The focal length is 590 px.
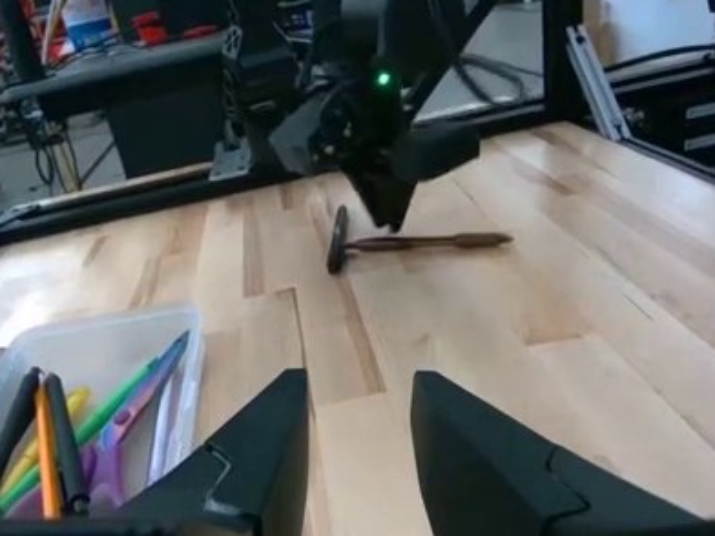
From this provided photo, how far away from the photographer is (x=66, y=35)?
4.025 feet

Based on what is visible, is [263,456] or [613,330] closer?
[263,456]

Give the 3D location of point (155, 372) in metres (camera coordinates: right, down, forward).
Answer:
(-0.134, 0.070, 0.380)

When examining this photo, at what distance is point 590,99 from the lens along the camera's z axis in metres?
0.727

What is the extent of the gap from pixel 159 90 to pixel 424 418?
3.468ft

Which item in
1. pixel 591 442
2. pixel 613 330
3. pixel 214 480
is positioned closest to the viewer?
pixel 214 480

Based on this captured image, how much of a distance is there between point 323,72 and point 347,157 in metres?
0.065

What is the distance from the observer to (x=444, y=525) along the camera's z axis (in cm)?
8.7

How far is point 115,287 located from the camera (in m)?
0.543

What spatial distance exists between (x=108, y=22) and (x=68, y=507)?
1.237 metres

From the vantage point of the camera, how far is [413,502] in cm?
27.7

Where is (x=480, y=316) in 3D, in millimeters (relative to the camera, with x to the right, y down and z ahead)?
(83, 33, 412)

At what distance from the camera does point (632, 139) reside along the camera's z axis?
0.664 m

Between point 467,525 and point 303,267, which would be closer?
point 467,525

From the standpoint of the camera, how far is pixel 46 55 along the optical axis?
110.8cm

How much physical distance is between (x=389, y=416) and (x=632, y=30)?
3840mm

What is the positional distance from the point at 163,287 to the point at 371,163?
22.5 cm

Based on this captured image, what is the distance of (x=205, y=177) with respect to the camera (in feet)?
2.443

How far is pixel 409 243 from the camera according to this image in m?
0.517

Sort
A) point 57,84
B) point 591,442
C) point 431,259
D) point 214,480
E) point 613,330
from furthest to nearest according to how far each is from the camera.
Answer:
point 57,84, point 431,259, point 613,330, point 591,442, point 214,480

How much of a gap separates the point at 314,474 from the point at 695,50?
81.0 cm

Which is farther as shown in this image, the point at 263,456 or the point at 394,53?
the point at 394,53

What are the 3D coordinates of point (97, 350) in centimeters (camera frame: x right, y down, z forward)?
(-19.3, 6.1, 42.0)
